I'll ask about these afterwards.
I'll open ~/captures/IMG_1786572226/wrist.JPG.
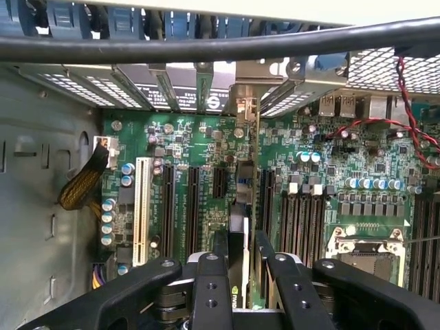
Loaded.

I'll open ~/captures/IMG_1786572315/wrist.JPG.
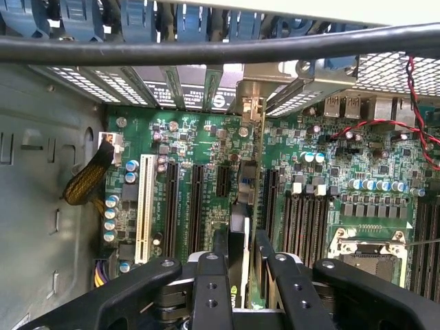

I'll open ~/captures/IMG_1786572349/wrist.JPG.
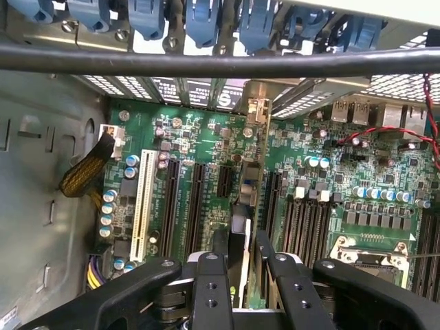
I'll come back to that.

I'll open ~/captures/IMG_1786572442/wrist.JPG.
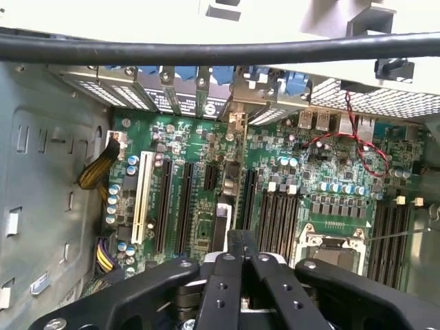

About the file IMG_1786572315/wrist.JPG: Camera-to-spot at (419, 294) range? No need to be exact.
The spot at (419, 294) sits 246 mm from the camera.

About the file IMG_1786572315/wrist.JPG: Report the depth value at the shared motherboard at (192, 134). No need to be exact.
Looking through the camera, the shared motherboard at (192, 134) is about 225 mm away.

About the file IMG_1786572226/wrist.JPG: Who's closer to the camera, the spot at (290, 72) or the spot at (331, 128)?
Between the spot at (290, 72) and the spot at (331, 128), the lens is nearest to the spot at (290, 72).

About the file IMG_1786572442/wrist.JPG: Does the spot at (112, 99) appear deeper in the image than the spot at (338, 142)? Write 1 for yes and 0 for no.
0

